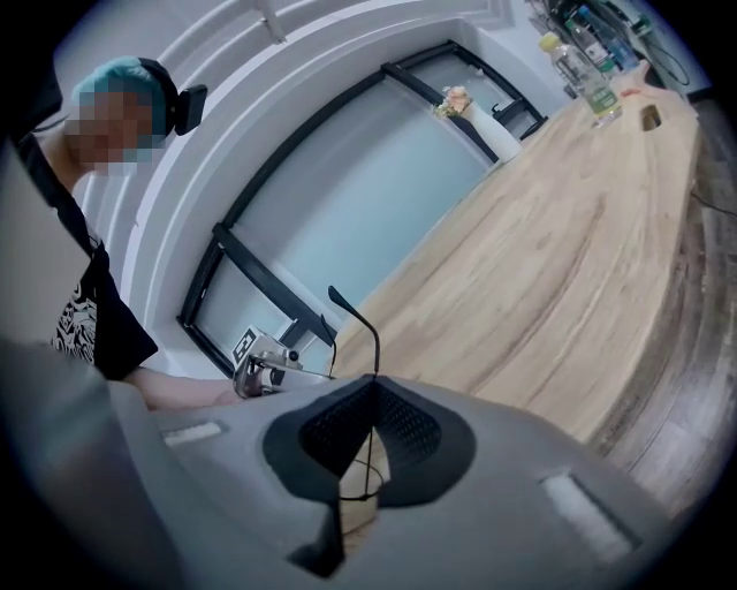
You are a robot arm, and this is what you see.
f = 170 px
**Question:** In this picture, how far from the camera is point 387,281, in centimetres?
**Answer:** ~63.6 centimetres

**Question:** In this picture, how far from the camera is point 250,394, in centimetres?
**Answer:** ~17.9 centimetres

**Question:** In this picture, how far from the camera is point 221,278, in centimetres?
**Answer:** ~107.3 centimetres

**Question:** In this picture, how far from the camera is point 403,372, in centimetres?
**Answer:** ~17.2 centimetres

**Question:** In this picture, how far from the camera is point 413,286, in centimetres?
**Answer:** ~35.4 centimetres

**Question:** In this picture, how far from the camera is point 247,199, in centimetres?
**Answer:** ~97.7 centimetres

